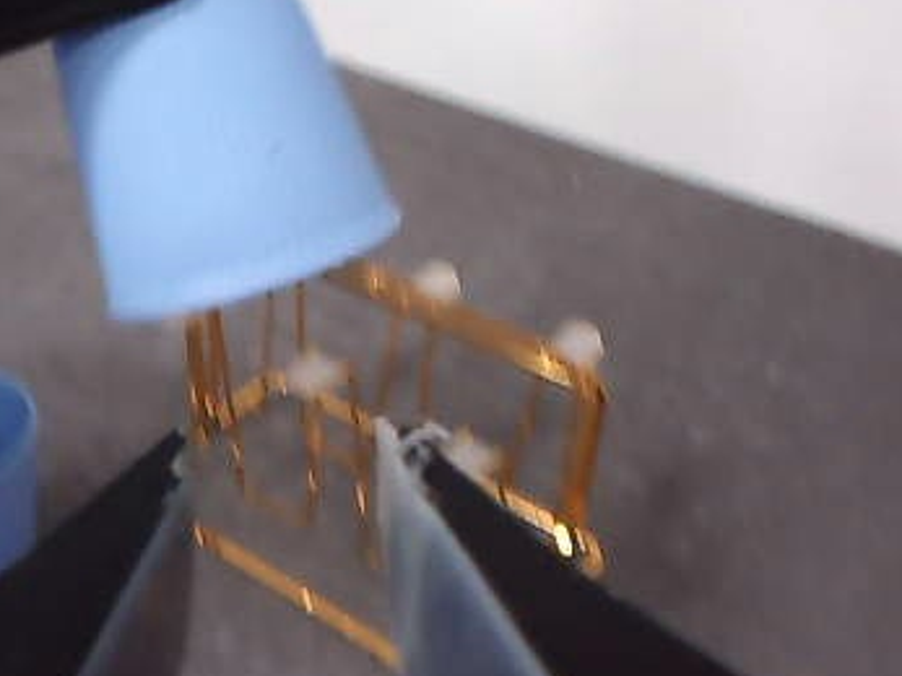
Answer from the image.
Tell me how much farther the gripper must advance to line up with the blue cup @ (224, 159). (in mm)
Close to 125 millimeters.
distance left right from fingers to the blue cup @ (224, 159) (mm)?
My estimate is 17 millimeters to the left.
